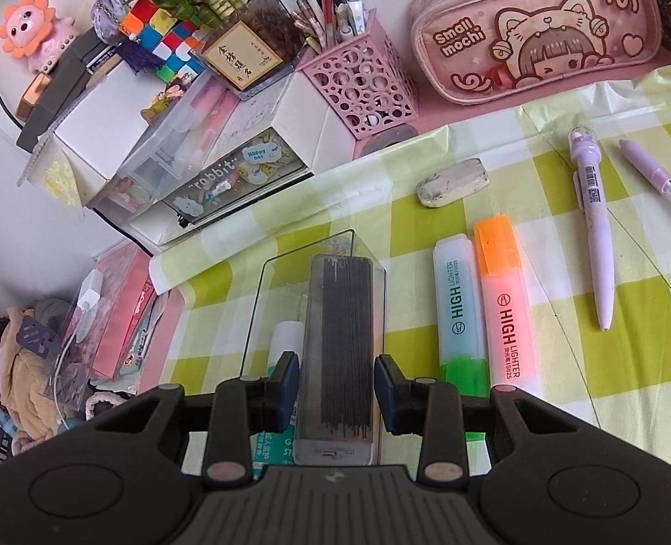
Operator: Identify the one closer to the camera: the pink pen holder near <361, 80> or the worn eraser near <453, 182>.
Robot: In the depth comparison of the pink pen holder near <361, 80> and the worn eraser near <453, 182>, the closer one is the worn eraser.
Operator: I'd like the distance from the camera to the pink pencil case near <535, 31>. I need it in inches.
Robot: The pink pencil case near <535, 31> is at a depth of 7.9in.
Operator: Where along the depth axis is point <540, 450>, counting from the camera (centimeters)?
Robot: Seen from the camera, point <540, 450> lies at a depth of 5.7cm.
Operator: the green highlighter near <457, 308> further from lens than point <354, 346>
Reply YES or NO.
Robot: YES
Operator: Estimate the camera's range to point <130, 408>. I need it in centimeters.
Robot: The z-distance from the camera to point <130, 408> is 7.0cm.
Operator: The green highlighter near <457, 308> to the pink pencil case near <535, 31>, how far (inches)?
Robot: The green highlighter near <457, 308> and the pink pencil case near <535, 31> sit about 8.4in from each other.
